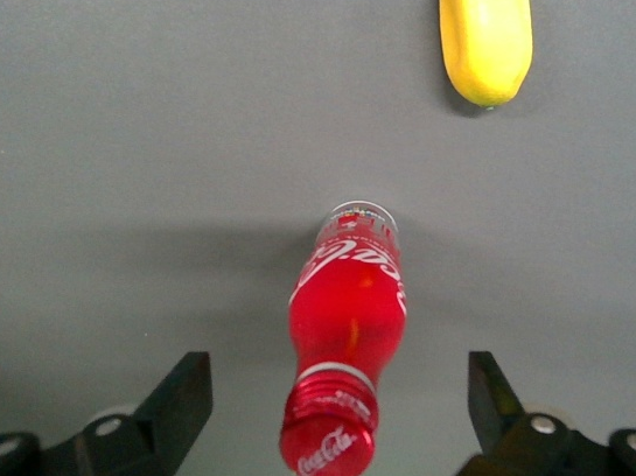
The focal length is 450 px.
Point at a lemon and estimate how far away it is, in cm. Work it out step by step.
Position in the image: (486, 23)
Edges: (440, 29), (531, 21)
Size in pixels = sqrt((531 - 440)^2 + (29 - 21)^2) = 91 px
Real size: about 5.0 cm
Depth = focal length * real size / size in pixels = 450 * 5.0 / 91 = 24.7 cm
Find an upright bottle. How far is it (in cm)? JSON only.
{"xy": [347, 335], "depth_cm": 15.2}
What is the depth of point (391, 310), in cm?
17.3
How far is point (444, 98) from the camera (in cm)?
28.0
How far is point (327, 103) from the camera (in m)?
0.282
